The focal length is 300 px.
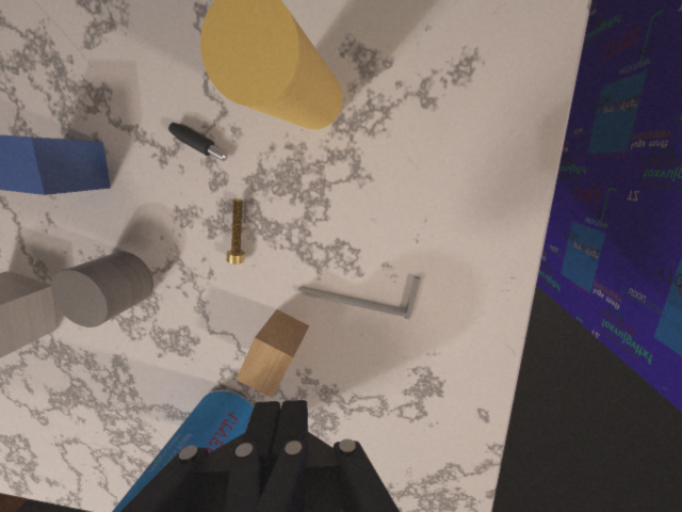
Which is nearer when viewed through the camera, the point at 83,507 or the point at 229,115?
the point at 229,115

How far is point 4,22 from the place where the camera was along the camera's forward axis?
17.7cm

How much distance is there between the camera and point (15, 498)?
4.500 ft

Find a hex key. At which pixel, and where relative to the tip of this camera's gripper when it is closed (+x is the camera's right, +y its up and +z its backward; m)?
[370,305], offset (0.039, 0.030, -0.082)

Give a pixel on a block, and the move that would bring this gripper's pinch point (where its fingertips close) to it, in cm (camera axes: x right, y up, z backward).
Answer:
(272, 353), offset (-1.9, 0.5, -6.7)

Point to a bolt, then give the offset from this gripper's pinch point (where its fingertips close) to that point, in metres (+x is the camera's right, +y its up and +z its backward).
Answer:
(236,251), offset (-0.045, 0.065, -0.081)

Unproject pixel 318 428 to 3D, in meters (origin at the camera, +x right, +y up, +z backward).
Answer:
(-0.018, -0.134, -0.233)

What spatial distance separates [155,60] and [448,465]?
0.33 metres

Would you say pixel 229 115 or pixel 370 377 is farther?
pixel 370 377

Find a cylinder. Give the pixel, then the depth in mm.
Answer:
(268, 63), 89 mm

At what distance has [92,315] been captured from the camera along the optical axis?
0.609 ft

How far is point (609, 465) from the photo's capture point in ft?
3.81

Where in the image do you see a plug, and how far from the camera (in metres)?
(196, 141), 0.170 metres

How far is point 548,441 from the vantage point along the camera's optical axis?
117.3cm

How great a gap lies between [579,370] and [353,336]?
1.25 meters

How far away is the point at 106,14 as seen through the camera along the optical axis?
0.546ft

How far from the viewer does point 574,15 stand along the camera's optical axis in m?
0.13

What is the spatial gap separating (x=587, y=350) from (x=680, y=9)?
0.97m

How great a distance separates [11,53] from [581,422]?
163.4 cm

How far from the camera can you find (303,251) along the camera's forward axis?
0.623 feet

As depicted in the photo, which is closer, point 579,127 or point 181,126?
point 181,126

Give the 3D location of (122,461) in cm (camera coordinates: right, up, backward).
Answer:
(-21.0, -19.6, -28.7)
